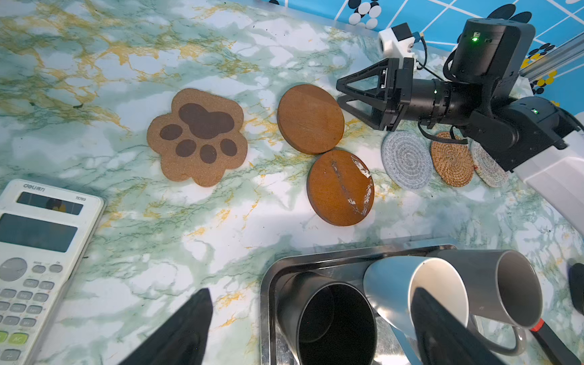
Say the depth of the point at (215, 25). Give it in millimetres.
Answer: 349
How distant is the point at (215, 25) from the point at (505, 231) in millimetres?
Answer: 634
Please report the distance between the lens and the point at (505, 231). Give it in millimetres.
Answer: 420
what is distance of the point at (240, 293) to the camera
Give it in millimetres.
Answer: 284
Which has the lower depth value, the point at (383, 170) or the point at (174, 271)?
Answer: point at (174, 271)
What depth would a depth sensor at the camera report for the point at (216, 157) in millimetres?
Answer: 302
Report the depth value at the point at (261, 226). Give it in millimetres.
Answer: 305
